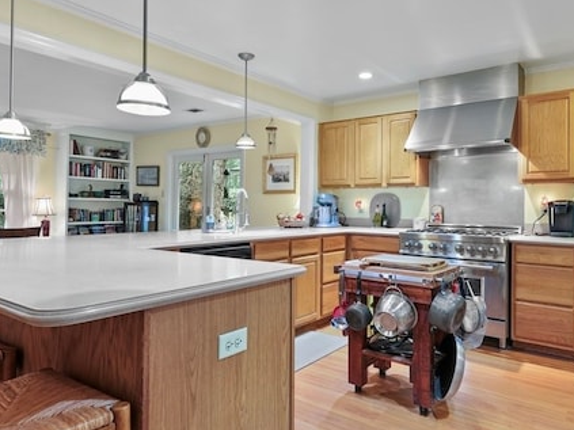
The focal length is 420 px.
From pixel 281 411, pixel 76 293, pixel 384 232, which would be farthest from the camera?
pixel 384 232

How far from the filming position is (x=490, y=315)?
3.26 meters

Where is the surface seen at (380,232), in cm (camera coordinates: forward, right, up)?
(401, 92, -17)

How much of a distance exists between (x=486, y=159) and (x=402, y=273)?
2304 mm

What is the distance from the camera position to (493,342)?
334cm

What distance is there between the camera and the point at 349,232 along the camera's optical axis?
4.21 m

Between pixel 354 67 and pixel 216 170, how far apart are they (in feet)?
11.0

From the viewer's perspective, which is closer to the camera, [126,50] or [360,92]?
[126,50]

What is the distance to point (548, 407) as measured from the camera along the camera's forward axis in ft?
7.36

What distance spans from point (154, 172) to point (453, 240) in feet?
17.9

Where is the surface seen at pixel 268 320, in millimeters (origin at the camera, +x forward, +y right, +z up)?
(1491, -62, -374)

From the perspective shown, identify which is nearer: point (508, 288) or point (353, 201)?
point (508, 288)

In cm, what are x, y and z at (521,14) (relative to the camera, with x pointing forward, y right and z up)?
(265, 157, 134)

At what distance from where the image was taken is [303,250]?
3.73 meters

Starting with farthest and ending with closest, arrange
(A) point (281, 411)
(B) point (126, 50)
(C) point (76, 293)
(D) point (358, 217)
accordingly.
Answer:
(D) point (358, 217), (B) point (126, 50), (A) point (281, 411), (C) point (76, 293)

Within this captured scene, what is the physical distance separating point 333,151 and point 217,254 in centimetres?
235

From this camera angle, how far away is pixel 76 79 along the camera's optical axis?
4.52 metres

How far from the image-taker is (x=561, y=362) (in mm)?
2899

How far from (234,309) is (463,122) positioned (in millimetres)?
3168

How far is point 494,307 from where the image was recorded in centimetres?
323

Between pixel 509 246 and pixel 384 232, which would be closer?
pixel 509 246

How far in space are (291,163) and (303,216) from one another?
102 centimetres

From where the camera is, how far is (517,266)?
316 cm
